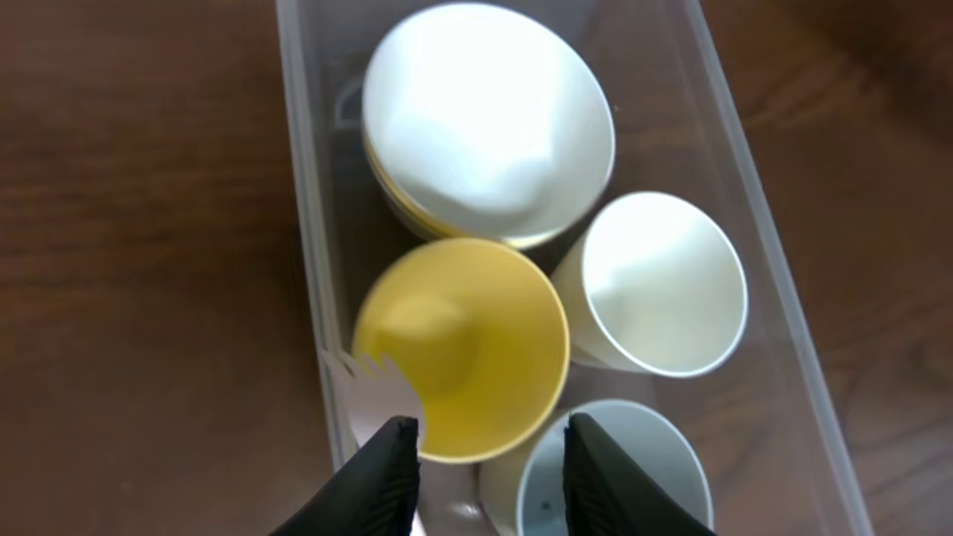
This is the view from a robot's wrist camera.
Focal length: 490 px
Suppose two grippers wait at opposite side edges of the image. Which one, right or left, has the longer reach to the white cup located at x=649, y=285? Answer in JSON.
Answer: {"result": "left"}
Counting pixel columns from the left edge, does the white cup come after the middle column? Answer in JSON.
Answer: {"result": "yes"}
